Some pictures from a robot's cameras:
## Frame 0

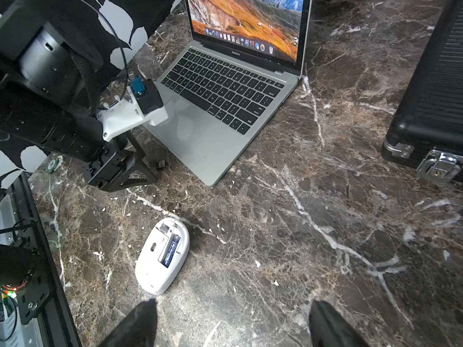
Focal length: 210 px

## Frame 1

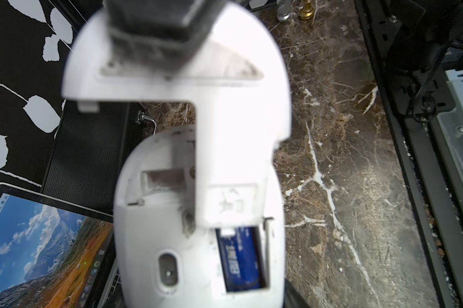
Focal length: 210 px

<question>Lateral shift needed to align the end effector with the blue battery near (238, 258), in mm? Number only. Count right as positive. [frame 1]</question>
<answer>11</answer>
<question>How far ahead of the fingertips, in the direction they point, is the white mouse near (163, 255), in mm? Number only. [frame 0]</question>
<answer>154</answer>
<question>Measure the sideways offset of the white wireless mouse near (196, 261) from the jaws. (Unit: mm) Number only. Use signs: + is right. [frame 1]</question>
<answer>-3</answer>
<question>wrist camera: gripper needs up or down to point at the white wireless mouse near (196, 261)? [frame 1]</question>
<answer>up</answer>
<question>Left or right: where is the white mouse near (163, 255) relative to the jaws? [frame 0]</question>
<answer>left</answer>
